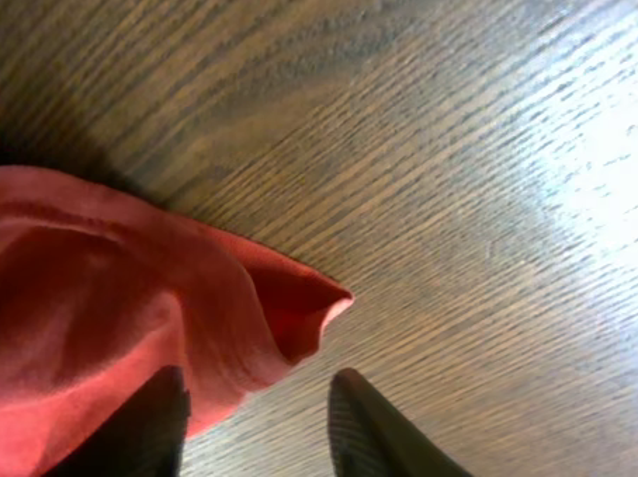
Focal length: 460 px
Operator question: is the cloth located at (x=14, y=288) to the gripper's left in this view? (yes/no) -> Yes.
